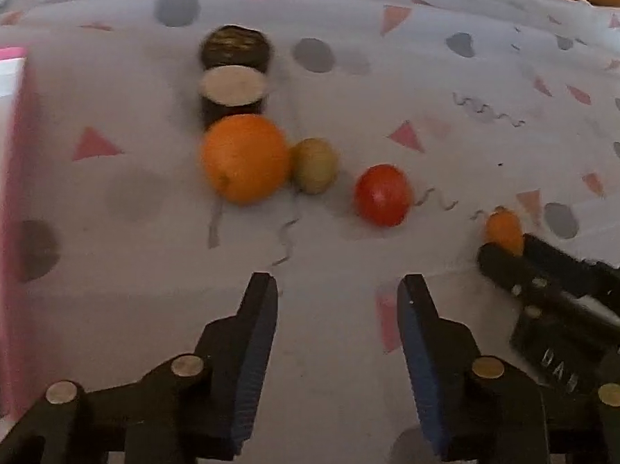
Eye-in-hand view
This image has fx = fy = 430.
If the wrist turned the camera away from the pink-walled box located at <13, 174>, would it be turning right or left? right
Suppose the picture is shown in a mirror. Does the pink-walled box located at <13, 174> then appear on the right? yes
